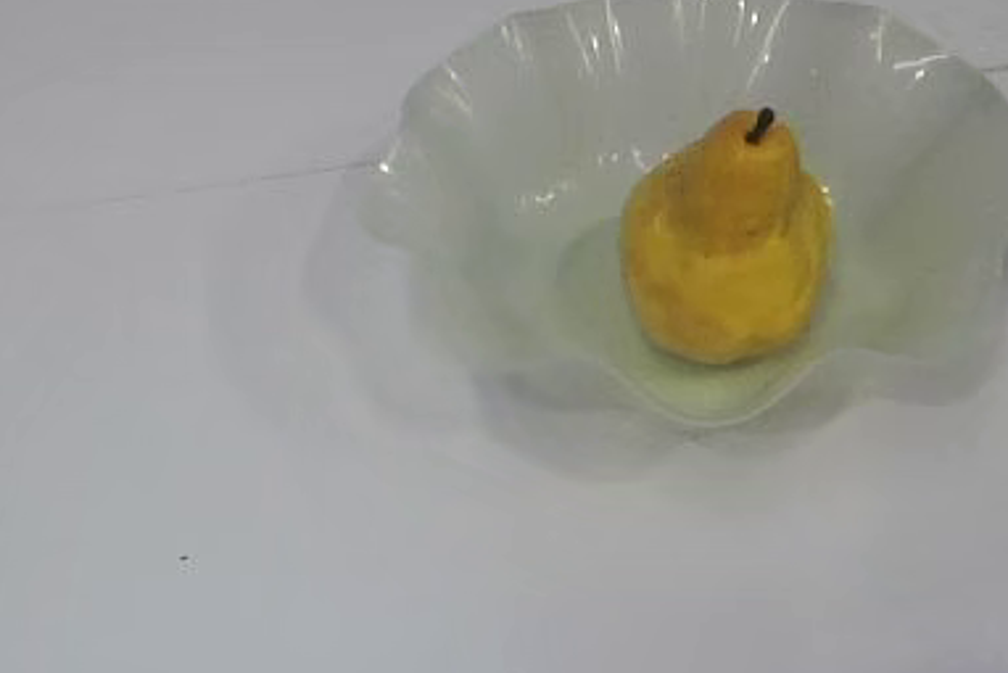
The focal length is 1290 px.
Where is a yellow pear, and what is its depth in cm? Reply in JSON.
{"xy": [729, 238], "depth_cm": 39.8}
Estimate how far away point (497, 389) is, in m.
0.447
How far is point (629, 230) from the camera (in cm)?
42.9
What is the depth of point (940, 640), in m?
0.374
